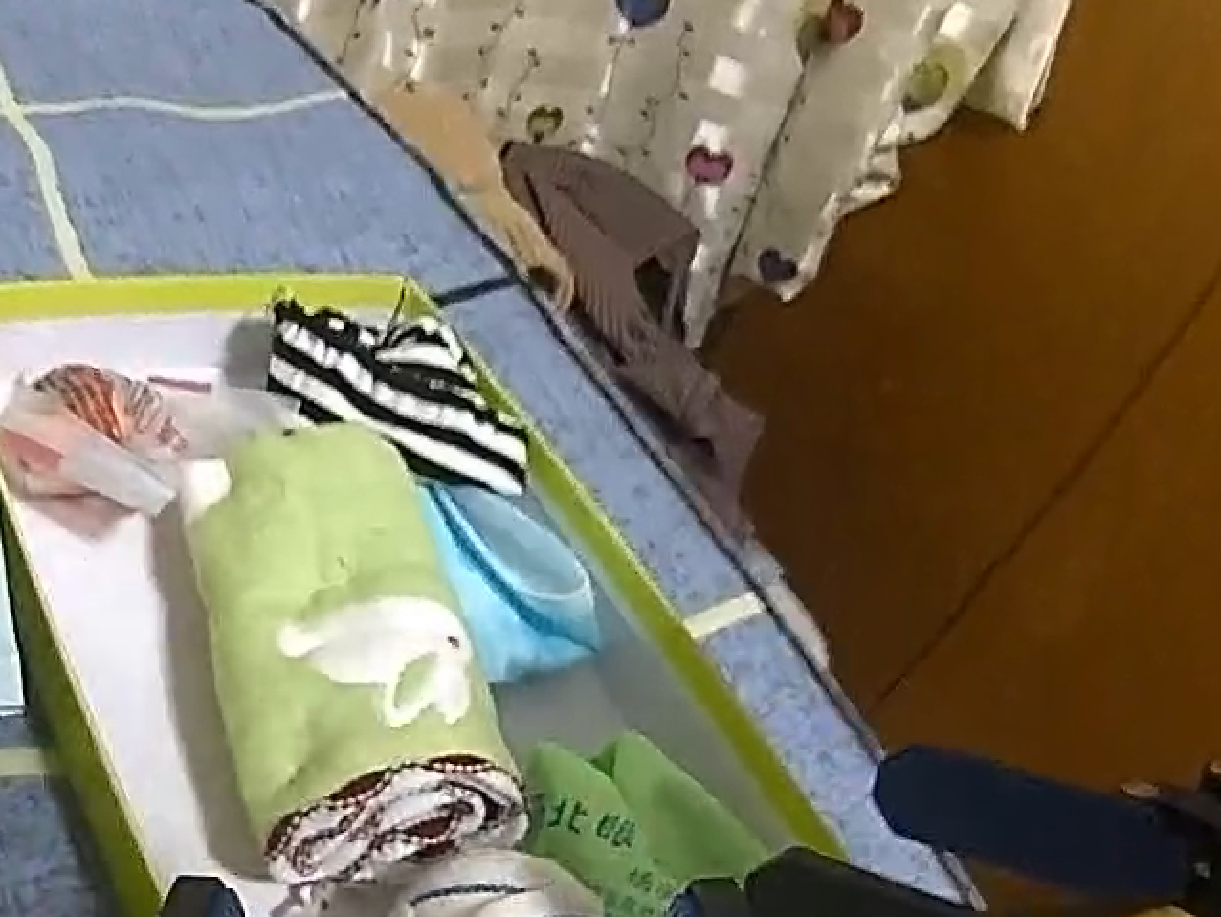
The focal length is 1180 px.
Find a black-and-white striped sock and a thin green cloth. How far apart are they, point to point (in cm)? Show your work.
Black-and-white striped sock: pixel (383, 387), depth ≈ 30.8 cm
Thin green cloth: pixel (626, 837), depth ≈ 25.1 cm
Gap across the image ≈ 12.2 cm
Depth gap = 30.8 − 25.1 = 5.7 cm
Total distance = √(gap across the image² + depth gap²) = √(12.2² + 5.7²) = 13.5 cm
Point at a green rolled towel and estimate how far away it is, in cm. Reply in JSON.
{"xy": [337, 632], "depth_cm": 24.7}
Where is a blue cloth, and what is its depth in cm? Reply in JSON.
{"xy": [511, 571], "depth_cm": 29.7}
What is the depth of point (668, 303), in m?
1.006
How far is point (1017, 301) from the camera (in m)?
0.913
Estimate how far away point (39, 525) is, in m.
0.275
